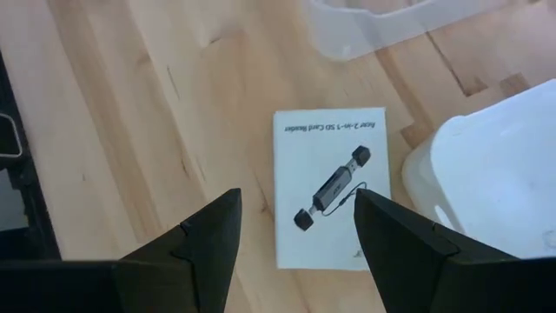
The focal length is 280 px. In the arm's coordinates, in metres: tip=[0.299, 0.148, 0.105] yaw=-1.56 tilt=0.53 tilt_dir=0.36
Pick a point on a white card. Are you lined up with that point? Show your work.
White card: pixel (330, 199)
Spot straight below the gripper: (317, 200)
Offset right in the image ≈ 0.009 m
Offset up in the image ≈ 0.001 m
Image right, in the arm's axes = (cos(yaw), sin(yaw)) = (cos(-1.56), sin(-1.56)) = (0.011, -1.000)
Image up, in the arm's axes = (-sin(yaw), cos(yaw)) = (1.000, 0.011)
Move = offset right × image right + offset up × image up = 0.009 × (0.011, -1.000) + 0.001 × (1.000, 0.011) = (0.001, -0.009) m
New position = tip + move = (0.299, 0.148) + (0.001, -0.009) = (0.300, 0.139) m
Distance to move = √(0.001² + (-0.009)²) = 0.009 m
Lined up (within 0.02 m)? 0.009 < 0.02, so yes
